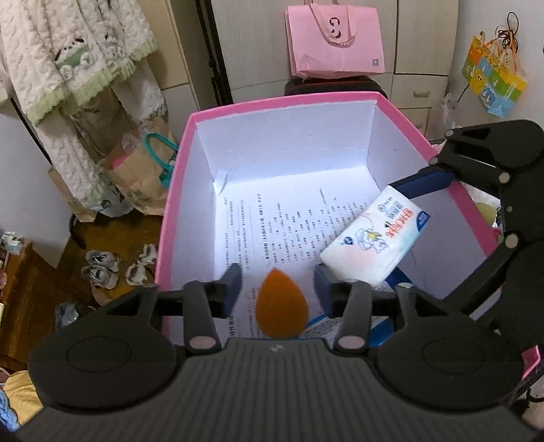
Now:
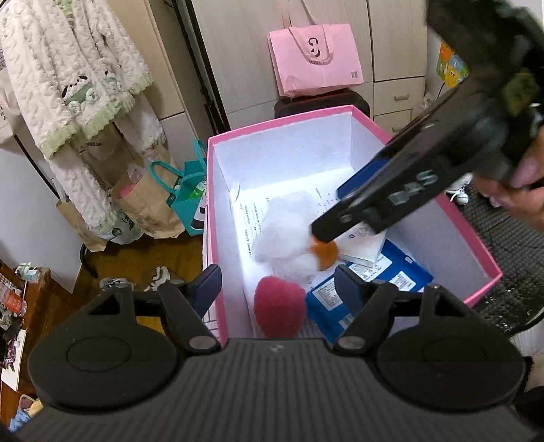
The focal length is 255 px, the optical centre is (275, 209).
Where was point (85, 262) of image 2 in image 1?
[74, 232]
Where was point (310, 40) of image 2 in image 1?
[331, 19]
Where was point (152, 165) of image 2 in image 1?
[147, 137]
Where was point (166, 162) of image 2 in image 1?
[163, 135]
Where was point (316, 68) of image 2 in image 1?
[335, 50]
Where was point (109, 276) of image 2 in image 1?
[96, 249]
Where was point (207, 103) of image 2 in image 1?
[214, 77]
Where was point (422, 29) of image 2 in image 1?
[451, 29]
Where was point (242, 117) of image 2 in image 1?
[247, 95]
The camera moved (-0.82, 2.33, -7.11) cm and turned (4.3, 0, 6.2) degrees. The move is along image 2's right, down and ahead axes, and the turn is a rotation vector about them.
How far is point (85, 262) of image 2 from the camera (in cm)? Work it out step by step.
Same point in image 1: (74, 232)
Lens distortion: too large to triangulate
Estimated depth ≈ 108.4 cm
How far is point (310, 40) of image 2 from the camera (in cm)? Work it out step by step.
Same point in image 1: (331, 19)
Lens distortion: too large to triangulate
Estimated depth ≈ 76.3 cm
